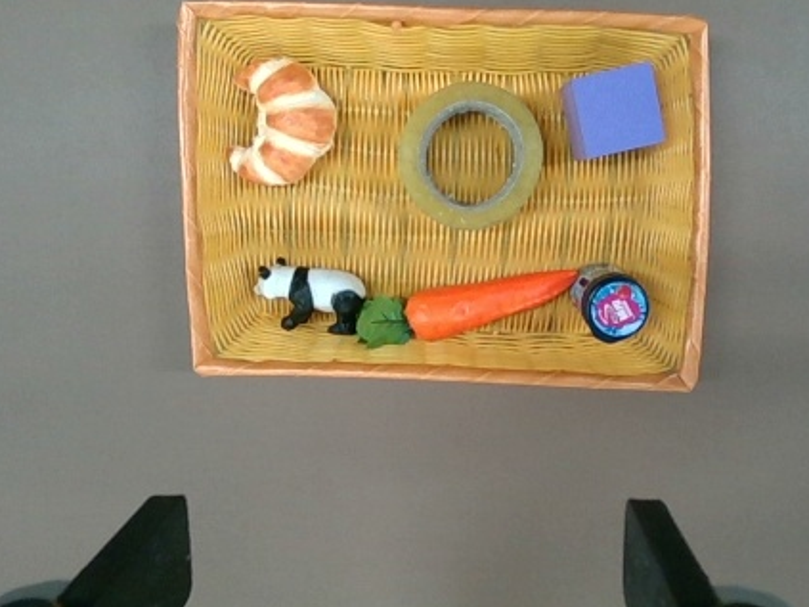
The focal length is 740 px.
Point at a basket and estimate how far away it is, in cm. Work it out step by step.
Location: (628, 211)
Edge pixels: (184, 187), (706, 203)
Apparent size = sqrt((706 - 184)^2 + (203 - 187)^2) = 522 px
Physical size ≈ 39.8 cm
Depth = focal length * physical size / apparent size = 740 * 39.8 / 522 = 56.4 cm
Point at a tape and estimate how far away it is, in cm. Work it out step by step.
Location: (488, 100)
Edge pixels: (470, 83), (470, 228)
Apparent size = 228 - 83 = 145 px
Physical size ≈ 11.1 cm
Depth = focal length * physical size / apparent size = 740 * 11.1 / 145 = 56.6 cm
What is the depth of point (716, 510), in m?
0.65
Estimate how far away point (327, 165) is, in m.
0.62
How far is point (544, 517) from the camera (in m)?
0.65
